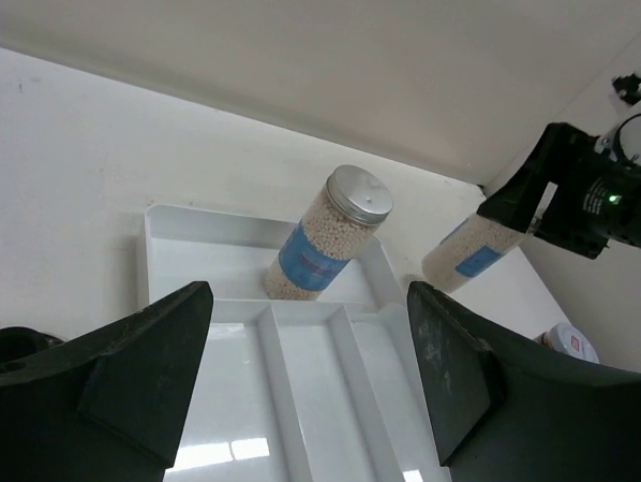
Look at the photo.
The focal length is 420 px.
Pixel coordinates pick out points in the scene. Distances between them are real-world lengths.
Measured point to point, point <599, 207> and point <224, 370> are thirty-three centimetres apart.
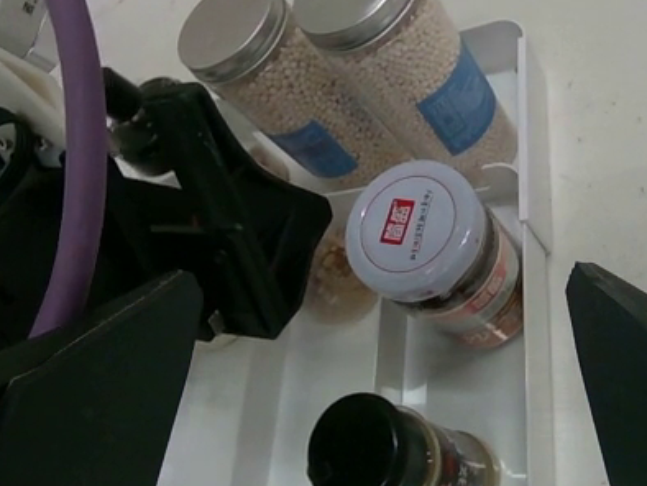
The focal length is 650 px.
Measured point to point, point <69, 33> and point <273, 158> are thirty-three centimetres apart.
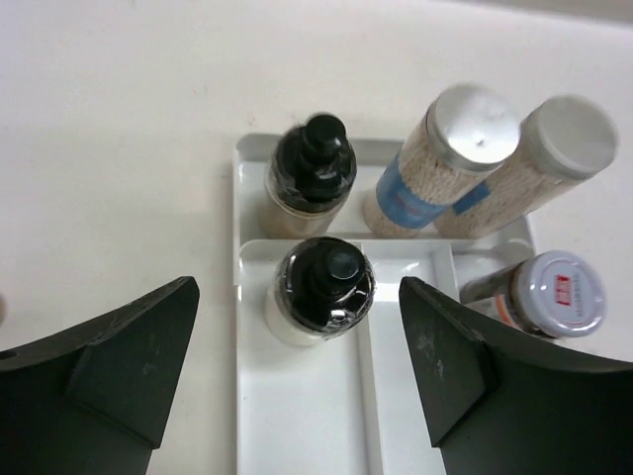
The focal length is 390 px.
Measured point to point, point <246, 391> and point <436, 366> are twenty-three centimetres apart.
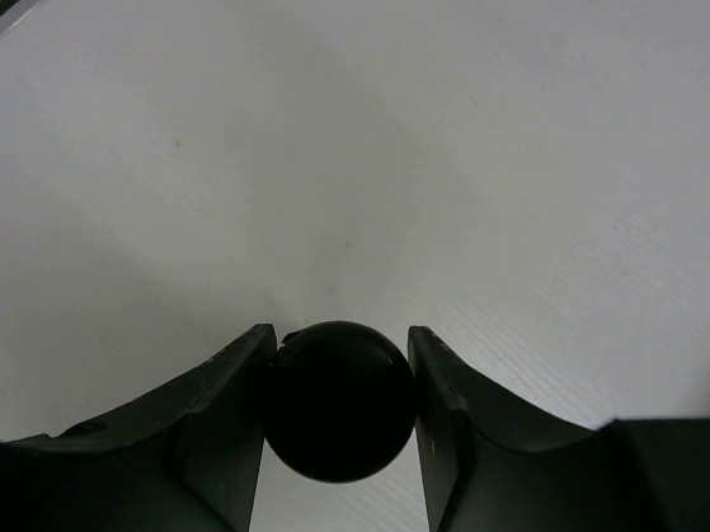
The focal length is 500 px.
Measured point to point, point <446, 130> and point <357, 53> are six centimetres apart.
